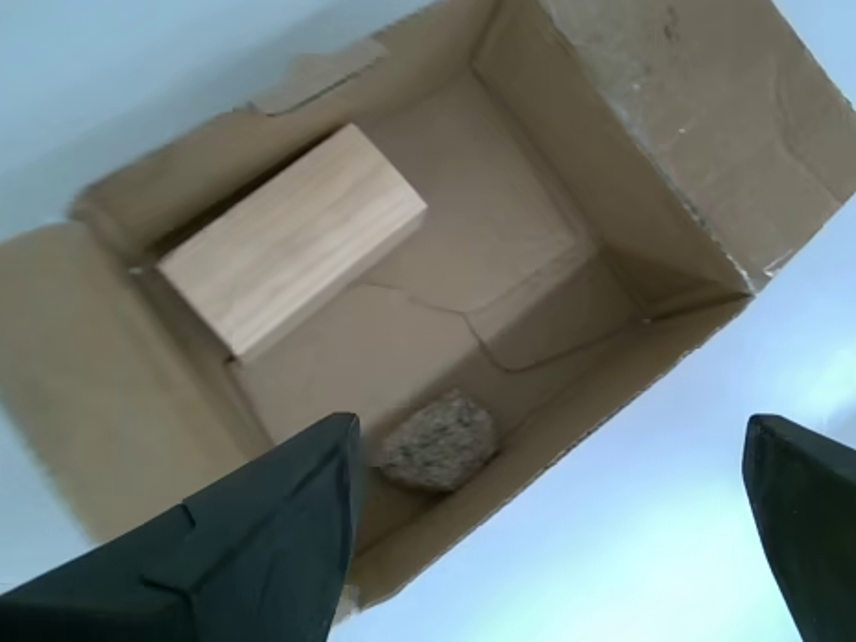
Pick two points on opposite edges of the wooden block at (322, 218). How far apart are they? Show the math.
True size ≈ 12.3 cm
Opposite edges: (200, 315), (392, 165)
Size in pixels = √((392 - 200)² + (315 - 165)²) = 244 px
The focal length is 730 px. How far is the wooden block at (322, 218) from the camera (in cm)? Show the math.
Distance = focal length × true size / size in pixels = 730 × 12.3 / 244 = 36.8 cm
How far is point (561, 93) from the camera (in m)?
0.377
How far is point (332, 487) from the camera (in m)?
0.090
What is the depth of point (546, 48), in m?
0.363
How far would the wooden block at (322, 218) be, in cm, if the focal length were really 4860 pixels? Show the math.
Distance = focal length × true size / size in pixels = 4860 × 12.3 / 244 = 245.0 cm
